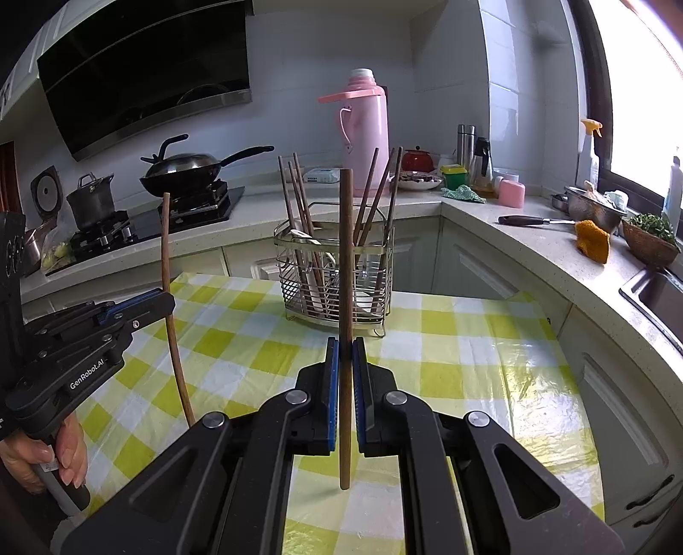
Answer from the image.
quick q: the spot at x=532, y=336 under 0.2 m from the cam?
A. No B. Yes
A. No
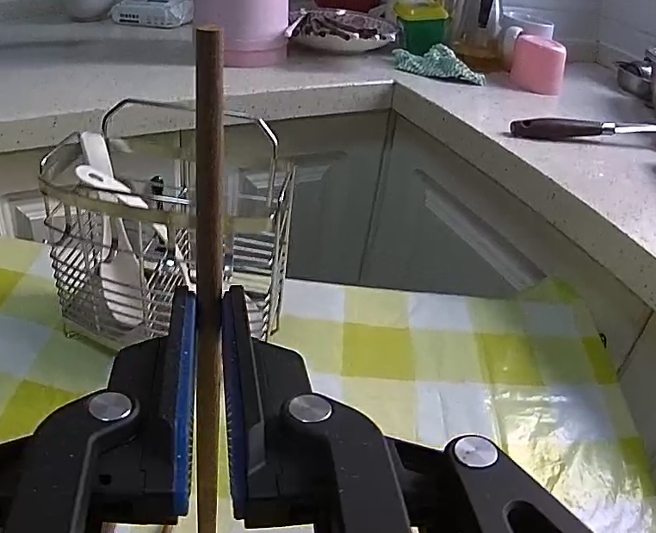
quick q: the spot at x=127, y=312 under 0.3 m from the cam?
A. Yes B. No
B. No
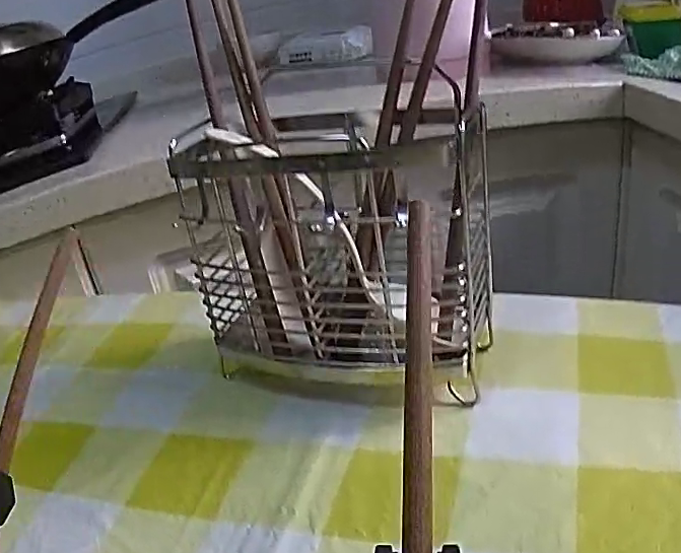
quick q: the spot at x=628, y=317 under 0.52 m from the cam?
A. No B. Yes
B. Yes
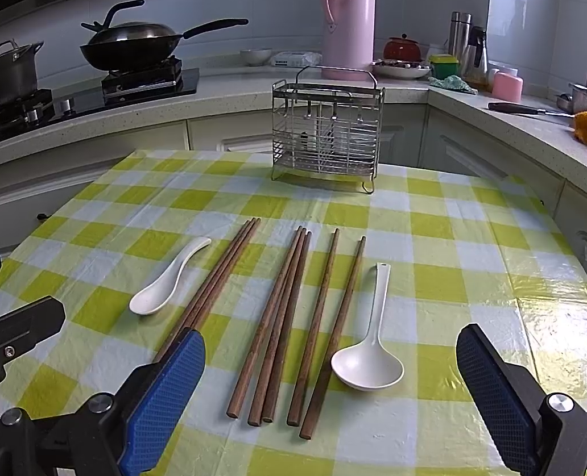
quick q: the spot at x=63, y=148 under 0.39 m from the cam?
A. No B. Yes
A. No
